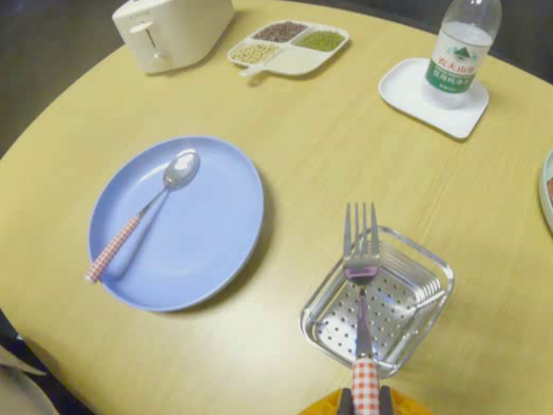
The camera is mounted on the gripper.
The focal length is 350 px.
The camera is separated from the spot at pixel 310,357 by 291 mm.
Between the spot at pixel 496,81 and the spot at pixel 266,388, the greater distance from the camera belongs to the spot at pixel 496,81.
The distance from the camera to the spot at pixel 302,300 comes out to 322 mm.
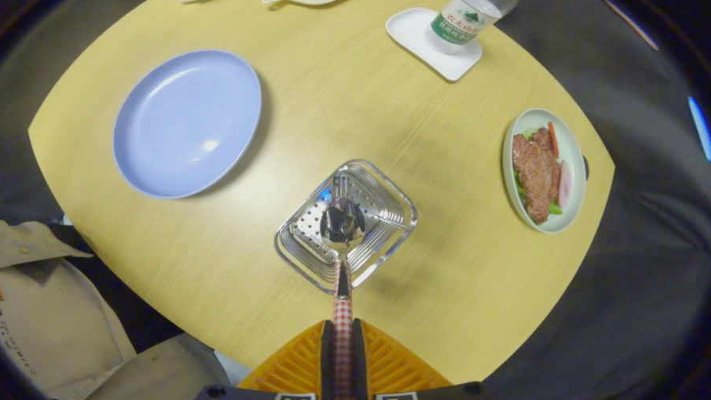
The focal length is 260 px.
The camera is separated from the spot at pixel 551,148 by 298 mm.
Between the spot at pixel 186,67 and the spot at pixel 455,337, the greater distance from the camera belongs to the spot at pixel 455,337.
The distance from the camera to the spot at pixel 178,180 comes out to 264 mm.
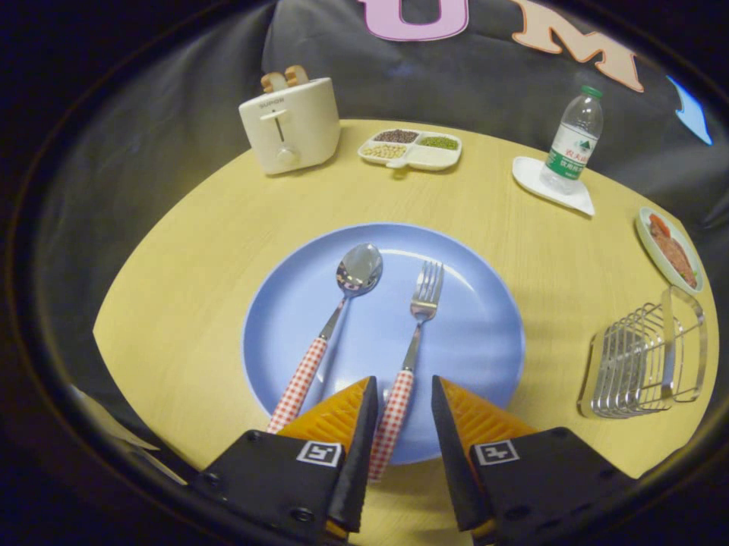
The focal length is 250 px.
The camera is separated from the spot at pixel 486,159 by 344 mm.
Between the spot at pixel 484,186 and the spot at pixel 322,411, the greater distance from the camera belongs to the spot at pixel 484,186.
The distance from the camera to the spot at pixel 358,214 comes out to 290 mm.
